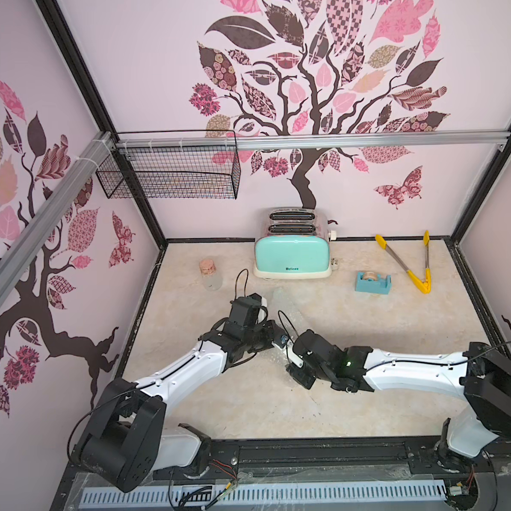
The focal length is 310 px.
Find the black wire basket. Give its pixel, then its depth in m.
(132, 168), 1.004 m
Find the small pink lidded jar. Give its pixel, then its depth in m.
(212, 281), 1.068 m
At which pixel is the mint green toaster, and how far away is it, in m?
(296, 244), 0.991 m
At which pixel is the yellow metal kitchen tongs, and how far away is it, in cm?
(425, 285), 106.2 cm
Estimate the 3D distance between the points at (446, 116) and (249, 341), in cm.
85.3
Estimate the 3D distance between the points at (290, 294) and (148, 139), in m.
0.652
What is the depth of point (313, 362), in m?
0.637
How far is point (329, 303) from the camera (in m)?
1.039
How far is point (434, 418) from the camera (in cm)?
81.7
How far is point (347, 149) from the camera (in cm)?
100.3
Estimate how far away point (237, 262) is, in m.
1.182
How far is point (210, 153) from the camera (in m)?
0.932
